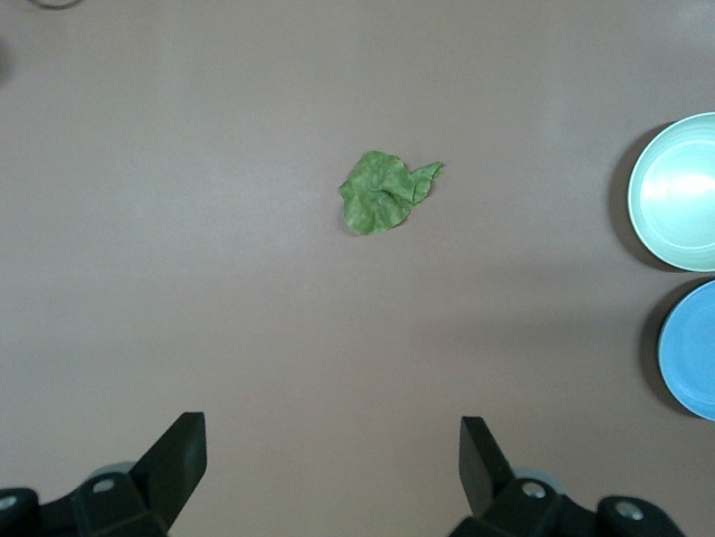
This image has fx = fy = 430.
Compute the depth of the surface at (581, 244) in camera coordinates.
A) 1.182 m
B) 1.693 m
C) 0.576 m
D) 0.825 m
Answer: C) 0.576 m
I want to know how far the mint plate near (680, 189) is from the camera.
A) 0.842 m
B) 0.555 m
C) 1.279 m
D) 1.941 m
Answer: B) 0.555 m
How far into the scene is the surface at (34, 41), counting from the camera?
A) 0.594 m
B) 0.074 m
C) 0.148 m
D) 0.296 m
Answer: A) 0.594 m
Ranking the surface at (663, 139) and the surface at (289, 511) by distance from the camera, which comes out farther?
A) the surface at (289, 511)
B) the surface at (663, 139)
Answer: A) the surface at (289, 511)
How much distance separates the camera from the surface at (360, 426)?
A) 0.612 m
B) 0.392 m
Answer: A) 0.612 m
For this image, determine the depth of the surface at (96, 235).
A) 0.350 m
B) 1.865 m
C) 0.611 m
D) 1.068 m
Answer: C) 0.611 m
